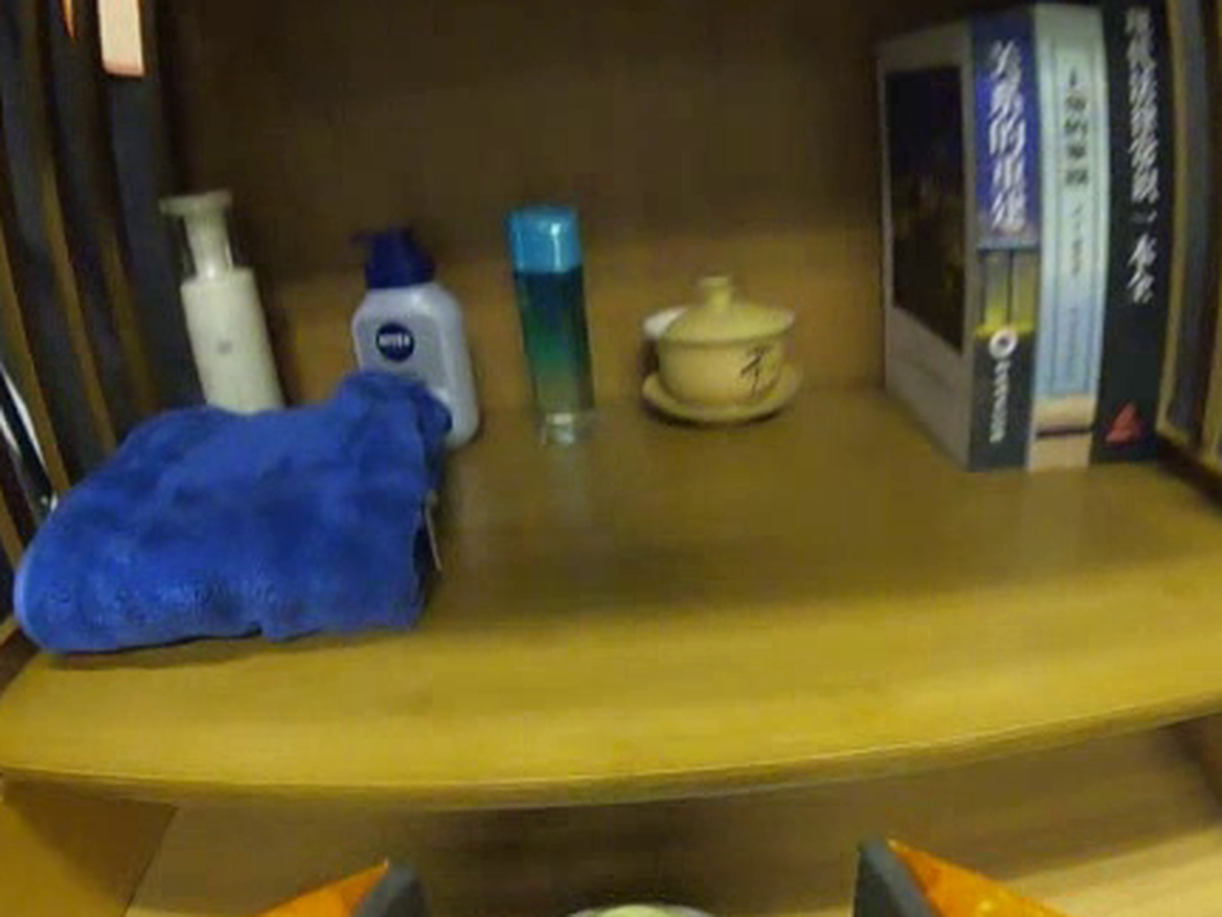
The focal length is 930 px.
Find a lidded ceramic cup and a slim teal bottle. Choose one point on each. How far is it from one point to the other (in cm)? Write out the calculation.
Lidded ceramic cup: at (722, 355), depth ≈ 48.5 cm
Slim teal bottle: at (550, 315), depth ≈ 48.2 cm
Offset across the image ≈ 9.5 cm
Depth offset = 48.5 - 48.2 = 0.3 cm
Straight-line distance = √(offset across the image² + depth offset²) = √(9.5² + 0.3²) = 9.5 cm
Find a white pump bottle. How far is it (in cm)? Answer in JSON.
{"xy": [222, 304], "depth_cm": 46.3}
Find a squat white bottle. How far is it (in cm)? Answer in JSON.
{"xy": [411, 343], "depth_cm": 48.7}
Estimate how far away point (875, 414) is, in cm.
52.6
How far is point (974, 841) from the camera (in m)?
0.356
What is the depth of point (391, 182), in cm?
51.1
